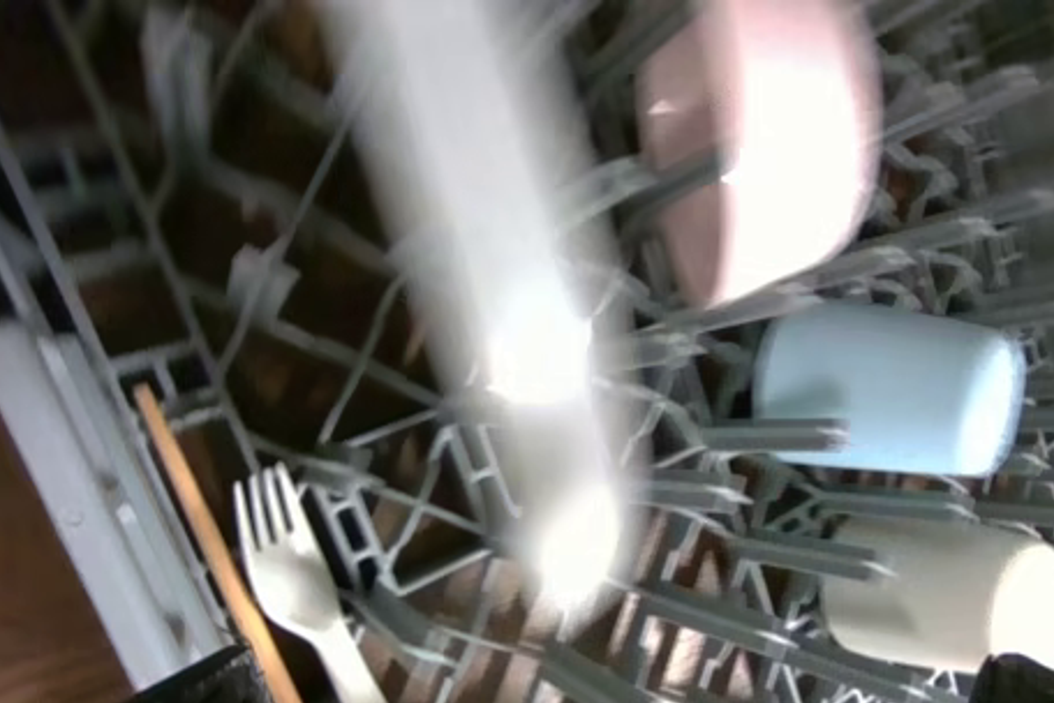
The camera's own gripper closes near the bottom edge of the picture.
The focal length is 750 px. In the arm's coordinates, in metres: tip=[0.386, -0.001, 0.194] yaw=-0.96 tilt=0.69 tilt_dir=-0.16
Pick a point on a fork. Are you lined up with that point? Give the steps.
Fork: pixel (317, 613)
Where the gripper would land if lowered straight down: (348, 536)
Offset right in the image ~ -0.012 m
Offset up in the image ~ -0.024 m
Image right, in the arm's axes = (cos(yaw), sin(yaw)) = (cos(-0.96), sin(-0.96)) = (0.574, -0.819)
Image up, in the arm's axes = (-sin(yaw), cos(yaw)) = (0.819, 0.574)
Move = offset right * image right + offset up * image up = -0.012 * (0.574, -0.819) + (-0.024) * (0.819, 0.574) = (-0.027, -0.004) m
Target = tip + move = (0.386, -0.001) + (-0.027, -0.004) = (0.359, -0.005) m
Distance to move = sqrt((-0.027)**2 + (-0.004)**2) = 0.027 m
Lined up (within 0.02 m)? 0.027 >= 0.02, so no
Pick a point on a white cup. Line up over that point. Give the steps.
White cup: pixel (941, 595)
Where the gripper would land if lowered straight down: (348, 536)
Offset right in the image ~ 0.220 m
Offset up in the image ~ -0.028 m
Image right, in the arm's axes = (cos(yaw), sin(yaw)) = (cos(-0.96), sin(-0.96)) = (0.574, -0.819)
Image up, in the arm's axes = (-sin(yaw), cos(yaw)) = (0.819, 0.574)
Move = offset right * image right + offset up * image up = 0.220 * (0.574, -0.819) + (-0.028) * (0.819, 0.574) = (0.103, -0.196) m
Target = tip + move = (0.386, -0.001) + (0.103, -0.196) = (0.489, -0.197) m
Distance to move = sqrt(0.103**2 + (-0.196)**2) = 0.221 m
Lined up already (within 0.02 m)? 0.221 >= 0.02, so no
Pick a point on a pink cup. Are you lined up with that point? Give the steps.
Pink cup: pixel (763, 128)
Where the gripper would land if lowered straight down: (348, 536)
Offset right in the image ~ 0.088 m
Offset up in the image ~ 0.121 m
Image right, in the arm's axes = (cos(yaw), sin(yaw)) = (cos(-0.96), sin(-0.96)) = (0.574, -0.819)
Image up, in the arm's axes = (-sin(yaw), cos(yaw)) = (0.819, 0.574)
Move = offset right * image right + offset up * image up = 0.088 * (0.574, -0.819) + 0.121 * (0.819, 0.574) = (0.150, -0.003) m
Target = tip + move = (0.386, -0.001) + (0.150, -0.003) = (0.536, -0.004) m
Distance to move = sqrt(0.150**2 + (-0.003)**2) = 0.150 m
Lined up (within 0.02 m)? 0.150 >= 0.02, so no
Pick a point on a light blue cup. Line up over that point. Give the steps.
Light blue cup: pixel (886, 396)
Where the gripper would land if lowered straight down: (348, 536)
Offset right in the image ~ 0.180 m
Offset up in the image ~ 0.051 m
Image right, in the arm's axes = (cos(yaw), sin(yaw)) = (cos(-0.96), sin(-0.96)) = (0.574, -0.819)
Image up, in the arm's axes = (-sin(yaw), cos(yaw)) = (0.819, 0.574)
Move = offset right * image right + offset up * image up = 0.180 * (0.574, -0.819) + 0.051 * (0.819, 0.574) = (0.145, -0.118) m
Target = tip + move = (0.386, -0.001) + (0.145, -0.118) = (0.531, -0.119) m
Distance to move = sqrt(0.145**2 + (-0.118)**2) = 0.187 m
Lined up already (within 0.02 m)? 0.187 >= 0.02, so no
